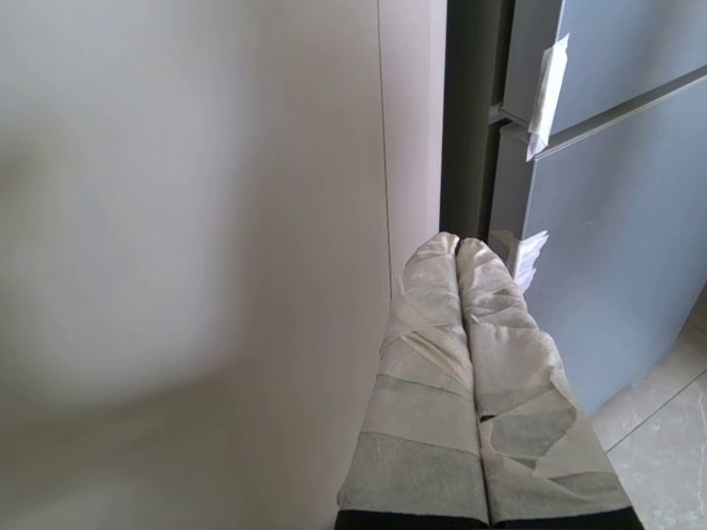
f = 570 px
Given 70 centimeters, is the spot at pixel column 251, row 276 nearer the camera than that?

yes

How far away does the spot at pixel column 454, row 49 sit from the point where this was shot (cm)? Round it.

51 centimeters

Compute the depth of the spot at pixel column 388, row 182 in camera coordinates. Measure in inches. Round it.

21 inches

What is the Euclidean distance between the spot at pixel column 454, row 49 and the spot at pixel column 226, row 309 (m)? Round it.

0.31 meters

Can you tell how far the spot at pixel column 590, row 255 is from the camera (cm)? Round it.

68 centimeters

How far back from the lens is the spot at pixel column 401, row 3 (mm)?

432 millimeters

